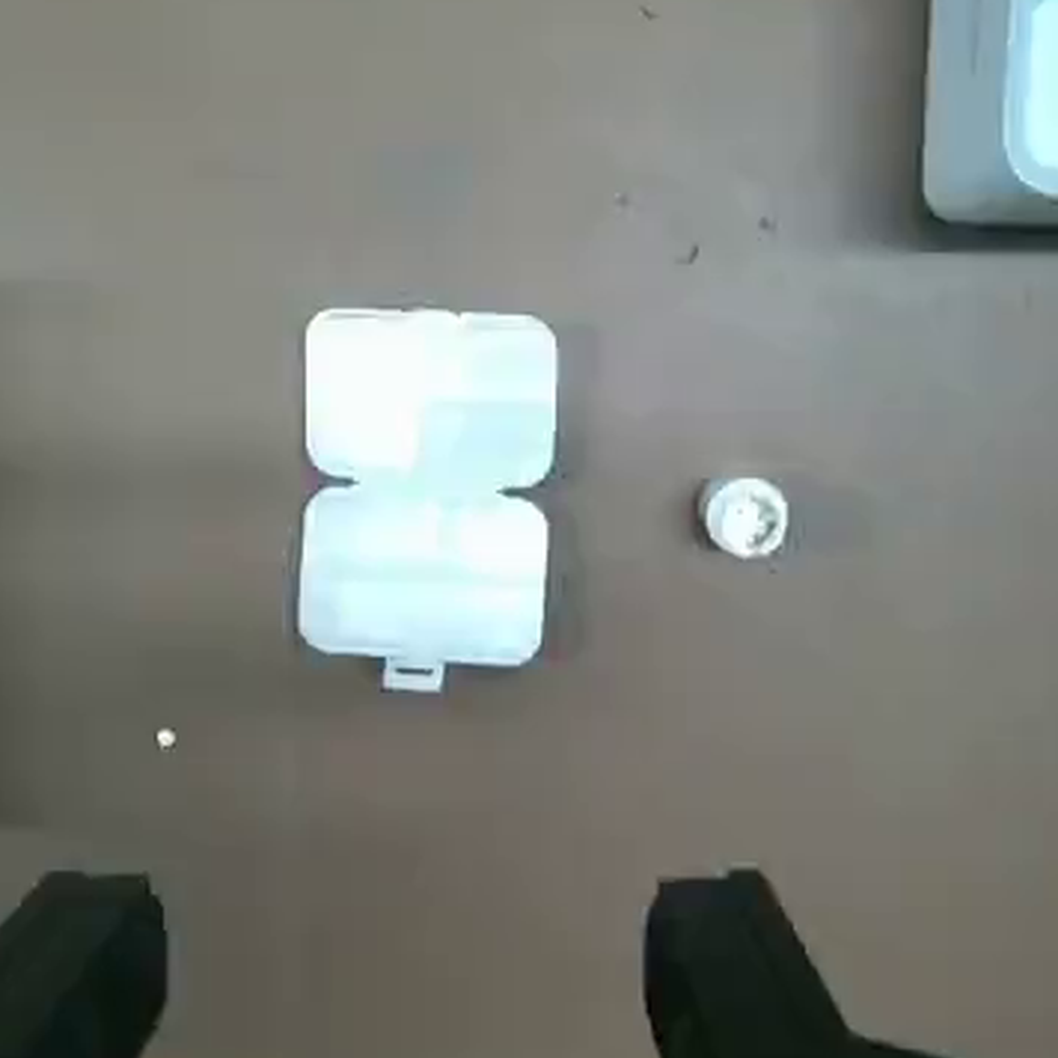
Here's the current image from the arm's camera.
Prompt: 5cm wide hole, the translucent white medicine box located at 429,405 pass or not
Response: no

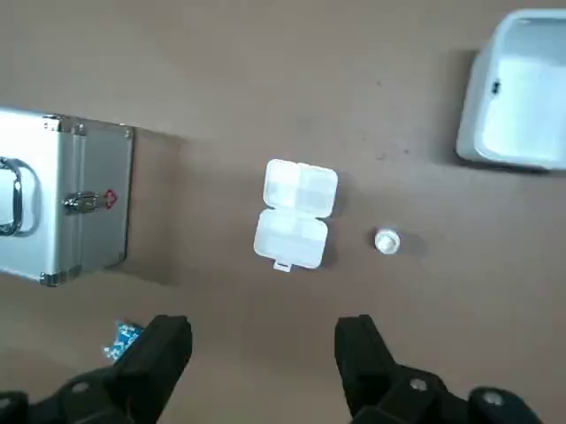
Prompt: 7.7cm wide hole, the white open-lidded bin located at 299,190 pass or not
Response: no

